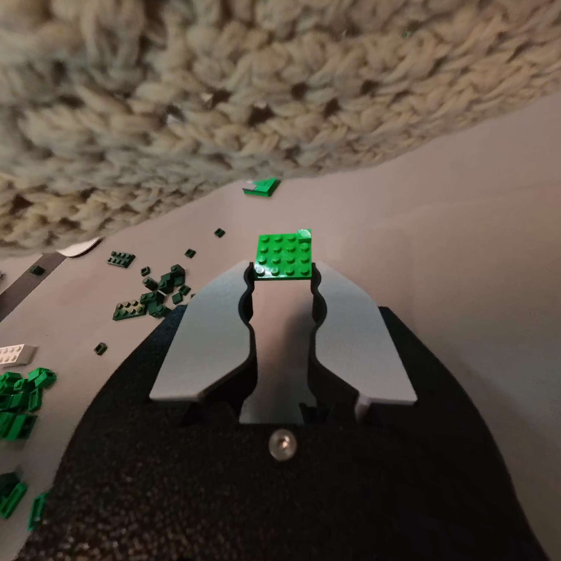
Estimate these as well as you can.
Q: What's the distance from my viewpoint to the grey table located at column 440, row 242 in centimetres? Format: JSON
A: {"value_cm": 16}
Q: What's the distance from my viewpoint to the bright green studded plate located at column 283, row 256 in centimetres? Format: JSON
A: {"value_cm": 14}
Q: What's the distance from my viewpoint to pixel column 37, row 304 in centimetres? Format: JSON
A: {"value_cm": 25}
